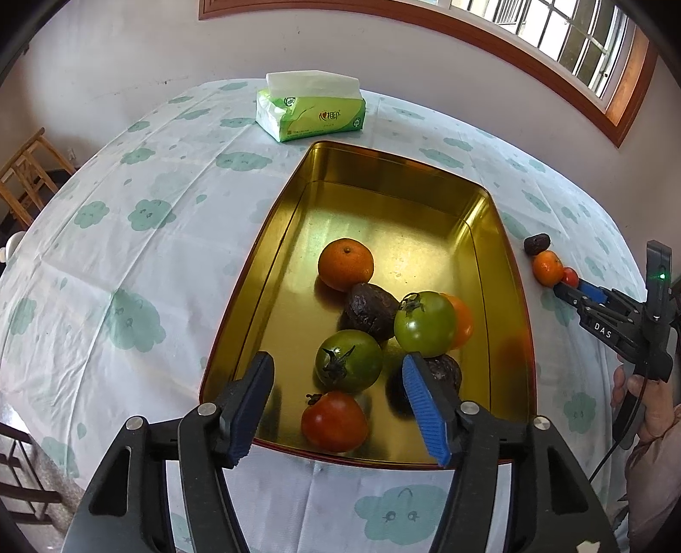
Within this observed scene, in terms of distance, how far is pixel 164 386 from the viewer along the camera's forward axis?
0.426 ft

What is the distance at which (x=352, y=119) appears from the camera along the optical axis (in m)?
0.33

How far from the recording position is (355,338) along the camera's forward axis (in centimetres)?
13.2

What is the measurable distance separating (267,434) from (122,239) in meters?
0.22

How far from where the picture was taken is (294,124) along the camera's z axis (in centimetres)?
29.0

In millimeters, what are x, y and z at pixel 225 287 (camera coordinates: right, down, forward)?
(-83, 7, 178)

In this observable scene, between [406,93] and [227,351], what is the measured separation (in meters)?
0.84

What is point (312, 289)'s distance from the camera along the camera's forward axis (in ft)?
0.61

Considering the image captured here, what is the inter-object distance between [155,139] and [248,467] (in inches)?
17.57

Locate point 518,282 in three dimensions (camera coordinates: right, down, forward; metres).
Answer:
(0.128, 0.003, 0.158)

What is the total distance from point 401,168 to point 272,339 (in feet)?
0.61

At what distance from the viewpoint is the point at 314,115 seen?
291 millimetres

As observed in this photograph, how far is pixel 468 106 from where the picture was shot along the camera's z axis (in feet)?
2.06

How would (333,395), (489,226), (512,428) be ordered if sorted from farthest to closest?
(489,226) > (333,395) > (512,428)

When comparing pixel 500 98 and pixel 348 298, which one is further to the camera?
pixel 500 98

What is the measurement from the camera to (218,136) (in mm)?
305

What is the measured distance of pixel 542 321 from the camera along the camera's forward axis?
0.20 meters

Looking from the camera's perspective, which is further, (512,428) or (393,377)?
(393,377)

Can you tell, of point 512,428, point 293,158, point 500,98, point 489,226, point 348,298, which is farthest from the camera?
point 500,98

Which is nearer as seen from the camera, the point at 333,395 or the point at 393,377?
the point at 333,395

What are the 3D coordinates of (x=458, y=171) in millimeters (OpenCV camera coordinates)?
(170, -153, 334)

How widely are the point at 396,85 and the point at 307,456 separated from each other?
87.0 cm

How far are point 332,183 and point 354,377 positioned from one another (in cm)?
19.5
